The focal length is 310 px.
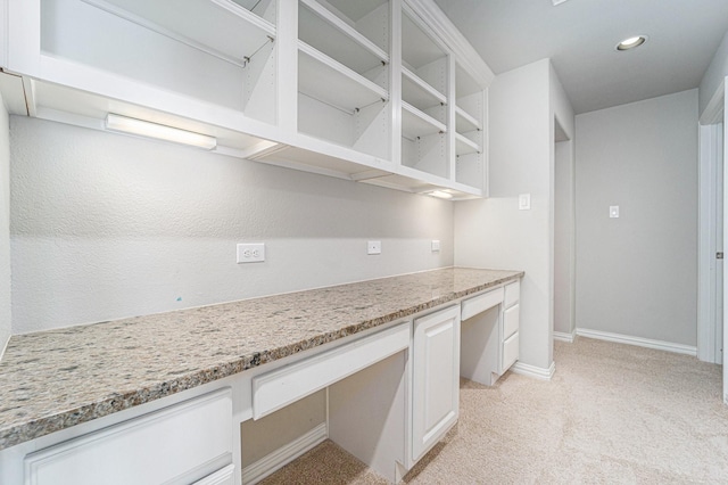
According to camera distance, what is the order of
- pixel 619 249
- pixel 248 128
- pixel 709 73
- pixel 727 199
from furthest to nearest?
pixel 619 249 → pixel 709 73 → pixel 727 199 → pixel 248 128

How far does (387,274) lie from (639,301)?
288 centimetres

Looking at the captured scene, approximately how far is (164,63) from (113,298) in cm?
85

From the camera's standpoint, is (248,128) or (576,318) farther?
(576,318)

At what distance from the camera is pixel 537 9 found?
6.11 feet

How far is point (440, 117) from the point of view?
2117 millimetres

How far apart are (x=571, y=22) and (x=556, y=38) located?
16 cm

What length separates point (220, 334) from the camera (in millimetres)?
896

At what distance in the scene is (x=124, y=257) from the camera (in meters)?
1.04

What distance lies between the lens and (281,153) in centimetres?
128

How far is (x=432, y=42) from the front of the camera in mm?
1952

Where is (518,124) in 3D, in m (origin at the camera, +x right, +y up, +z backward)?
(1.27, 0.97, -2.54)

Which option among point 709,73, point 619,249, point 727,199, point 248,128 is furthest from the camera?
point 619,249

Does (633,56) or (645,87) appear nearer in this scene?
(633,56)

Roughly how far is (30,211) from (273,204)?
0.78 meters

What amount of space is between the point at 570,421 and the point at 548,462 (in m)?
0.47

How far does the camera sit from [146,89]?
840mm

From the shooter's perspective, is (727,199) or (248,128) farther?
(727,199)

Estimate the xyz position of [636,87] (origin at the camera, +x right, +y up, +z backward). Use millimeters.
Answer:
(2485, 1417, -2822)

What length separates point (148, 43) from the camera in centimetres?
108

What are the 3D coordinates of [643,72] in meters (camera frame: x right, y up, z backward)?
(2.32, 1.41, -2.57)

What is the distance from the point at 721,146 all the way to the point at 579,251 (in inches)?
54.5

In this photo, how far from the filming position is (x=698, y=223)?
2.76 m
